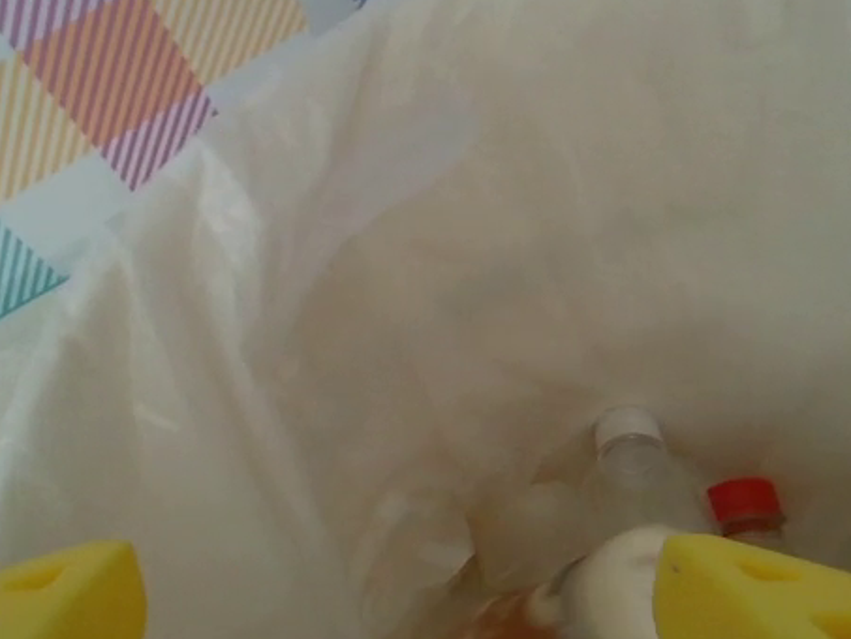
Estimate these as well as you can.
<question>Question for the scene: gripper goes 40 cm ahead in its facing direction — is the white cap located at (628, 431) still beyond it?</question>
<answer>nope</answer>
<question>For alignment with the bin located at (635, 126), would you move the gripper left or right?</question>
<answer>Easy: right.</answer>
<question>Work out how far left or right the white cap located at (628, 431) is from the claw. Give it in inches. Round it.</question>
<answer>Close to 4 in to the right.</answer>
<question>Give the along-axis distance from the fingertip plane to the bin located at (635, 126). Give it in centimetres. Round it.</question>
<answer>It's 13 cm.</answer>
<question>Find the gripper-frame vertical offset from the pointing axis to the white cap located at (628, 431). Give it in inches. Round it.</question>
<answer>Move 4 in down.</answer>
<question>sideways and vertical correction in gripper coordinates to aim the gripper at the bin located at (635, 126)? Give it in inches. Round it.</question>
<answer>Move the gripper 3 in to the right and 1 in up.</answer>
